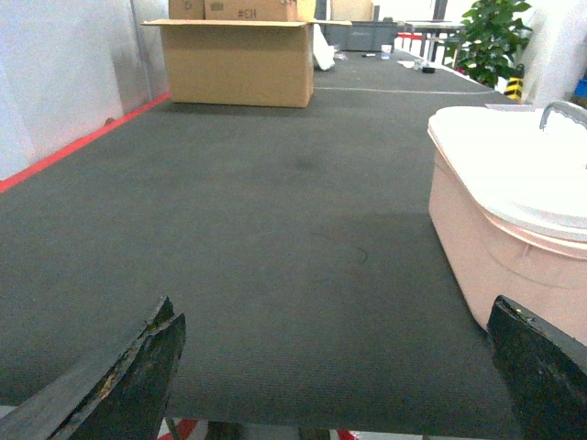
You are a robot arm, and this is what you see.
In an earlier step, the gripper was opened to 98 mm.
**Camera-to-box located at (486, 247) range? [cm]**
about 34 cm

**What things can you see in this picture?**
Dark tabletop, cardboard boxes, pinkish container, green plant, gripper fingers

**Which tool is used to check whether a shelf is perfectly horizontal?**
A spirit level

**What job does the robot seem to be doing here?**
Unclear; perhaps reaching over a table

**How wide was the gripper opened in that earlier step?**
The gripper was opened to 98 mm.

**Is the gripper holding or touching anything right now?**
No, it looks empty

